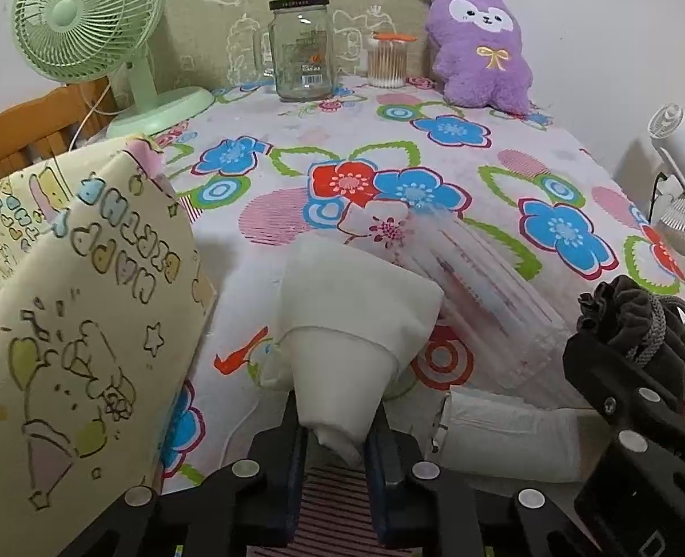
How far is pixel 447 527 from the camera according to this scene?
54 mm

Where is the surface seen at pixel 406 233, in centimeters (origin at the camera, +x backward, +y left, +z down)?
(-21.0, -3.9, -2.8)

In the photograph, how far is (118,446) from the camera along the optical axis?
0.292 feet

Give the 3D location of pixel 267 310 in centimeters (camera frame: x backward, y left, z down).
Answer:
(-17.4, 3.8, 1.6)

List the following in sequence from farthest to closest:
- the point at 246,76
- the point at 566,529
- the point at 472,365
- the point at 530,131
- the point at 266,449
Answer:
the point at 246,76, the point at 530,131, the point at 472,365, the point at 266,449, the point at 566,529

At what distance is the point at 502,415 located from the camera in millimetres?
116

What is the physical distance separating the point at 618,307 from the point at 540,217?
0.150 meters

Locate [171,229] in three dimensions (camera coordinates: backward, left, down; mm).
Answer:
(-130, 69, -21)

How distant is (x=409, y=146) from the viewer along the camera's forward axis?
30.0 centimetres

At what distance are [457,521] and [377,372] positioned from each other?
54 millimetres

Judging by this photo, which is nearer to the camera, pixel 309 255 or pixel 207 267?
pixel 309 255

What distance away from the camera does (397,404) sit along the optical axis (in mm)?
138

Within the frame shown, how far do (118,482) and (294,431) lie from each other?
67 millimetres

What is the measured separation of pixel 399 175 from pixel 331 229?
0.085 meters

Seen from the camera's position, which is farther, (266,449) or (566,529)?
(266,449)

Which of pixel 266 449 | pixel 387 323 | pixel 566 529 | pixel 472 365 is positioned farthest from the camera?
pixel 472 365

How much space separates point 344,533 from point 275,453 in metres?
0.053

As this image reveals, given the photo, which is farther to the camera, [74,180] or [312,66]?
[312,66]

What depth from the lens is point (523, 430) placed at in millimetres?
112

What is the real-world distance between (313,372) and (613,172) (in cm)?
80.4

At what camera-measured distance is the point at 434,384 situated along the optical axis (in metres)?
0.144

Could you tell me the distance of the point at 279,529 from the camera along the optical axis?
0.190 feet

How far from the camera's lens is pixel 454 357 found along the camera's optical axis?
0.152 metres
